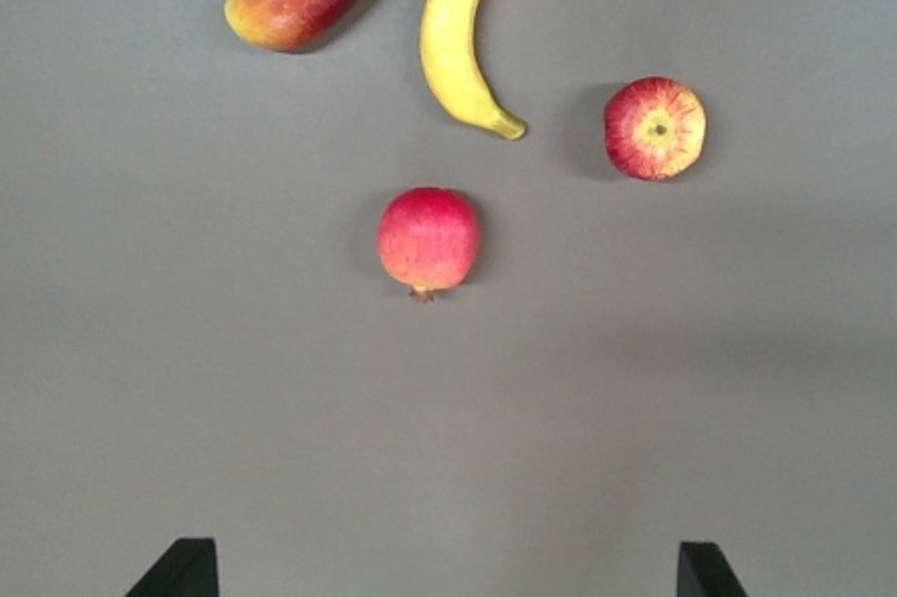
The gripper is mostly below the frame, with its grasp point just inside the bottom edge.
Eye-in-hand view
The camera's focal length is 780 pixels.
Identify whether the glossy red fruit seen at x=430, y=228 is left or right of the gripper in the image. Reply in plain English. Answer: Relative to the gripper, the glossy red fruit seen at x=430, y=228 is on the left.
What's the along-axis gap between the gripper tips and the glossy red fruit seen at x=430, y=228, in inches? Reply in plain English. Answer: In the pointing direction, the distance still to close between the jaws and the glossy red fruit seen at x=430, y=228 is 16.2 inches.
